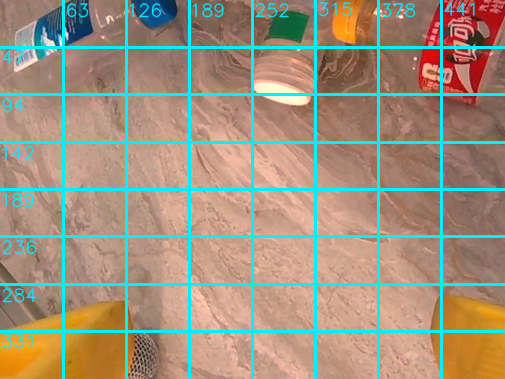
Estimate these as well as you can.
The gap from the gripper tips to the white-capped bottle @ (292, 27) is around 8 in.
